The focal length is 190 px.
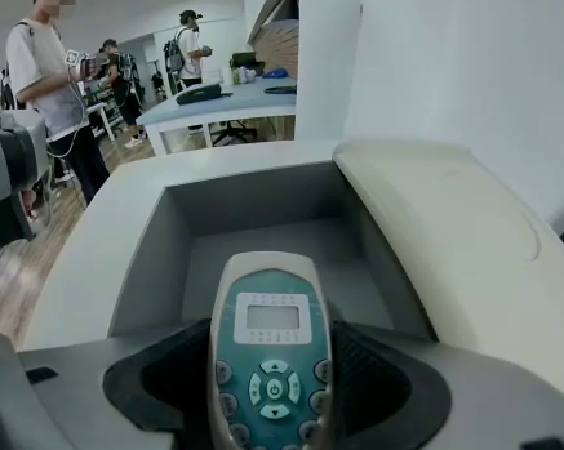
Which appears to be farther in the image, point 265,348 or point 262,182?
point 262,182

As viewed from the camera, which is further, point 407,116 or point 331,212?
point 407,116

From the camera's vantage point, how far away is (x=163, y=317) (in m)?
0.10

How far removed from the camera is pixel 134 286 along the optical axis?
8.1 cm

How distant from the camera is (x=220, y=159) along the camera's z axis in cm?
27.0

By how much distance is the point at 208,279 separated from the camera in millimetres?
134

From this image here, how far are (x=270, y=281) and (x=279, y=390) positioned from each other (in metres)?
0.05

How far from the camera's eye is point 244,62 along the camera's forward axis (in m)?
1.86

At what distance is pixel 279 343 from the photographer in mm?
75

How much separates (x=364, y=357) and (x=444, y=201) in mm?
86

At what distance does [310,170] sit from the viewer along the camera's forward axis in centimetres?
13.0

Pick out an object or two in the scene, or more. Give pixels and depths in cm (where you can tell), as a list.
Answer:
- oval grey-and-teal remote control (272, 324): 7.9 cm
- dark grey rectangular container (150, 268): 9.5 cm
- cream rounded lid (465, 261)

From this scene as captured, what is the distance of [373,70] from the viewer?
253 mm

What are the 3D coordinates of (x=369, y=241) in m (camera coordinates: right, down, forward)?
(0.059, 0.011, 0.125)

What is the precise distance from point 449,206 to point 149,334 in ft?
0.48

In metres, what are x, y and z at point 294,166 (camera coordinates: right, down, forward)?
(0.009, -0.038, 0.126)

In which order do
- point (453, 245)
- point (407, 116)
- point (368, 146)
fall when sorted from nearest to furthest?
point (453, 245), point (368, 146), point (407, 116)

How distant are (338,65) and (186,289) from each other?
40.9 cm
